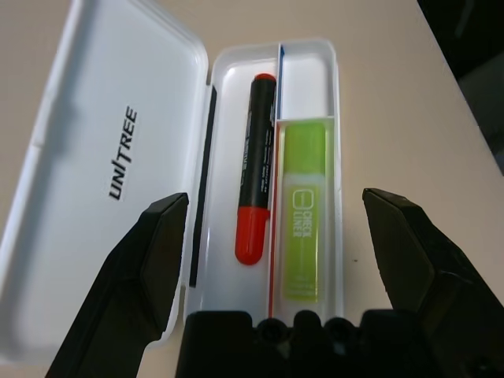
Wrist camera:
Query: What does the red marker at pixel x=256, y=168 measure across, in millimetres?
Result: 17
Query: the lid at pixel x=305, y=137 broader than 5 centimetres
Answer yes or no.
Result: No.
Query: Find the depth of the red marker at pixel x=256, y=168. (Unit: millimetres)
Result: 188
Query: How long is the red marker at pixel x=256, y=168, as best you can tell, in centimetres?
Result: 12.4
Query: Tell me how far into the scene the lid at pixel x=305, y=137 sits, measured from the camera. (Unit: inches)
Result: 7.5
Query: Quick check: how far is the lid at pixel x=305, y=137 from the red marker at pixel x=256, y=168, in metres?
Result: 0.036
